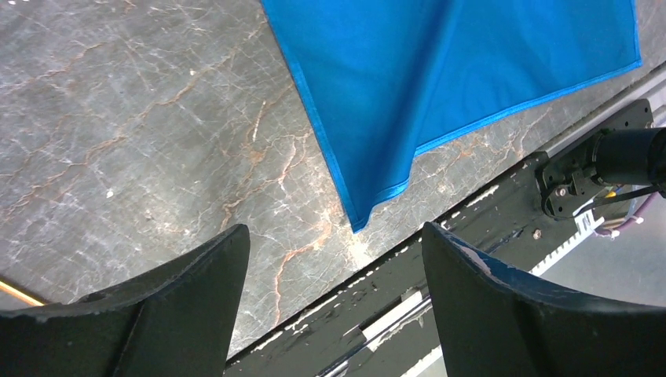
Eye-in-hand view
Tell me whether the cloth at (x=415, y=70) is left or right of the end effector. right
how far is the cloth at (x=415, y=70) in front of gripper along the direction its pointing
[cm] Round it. 20
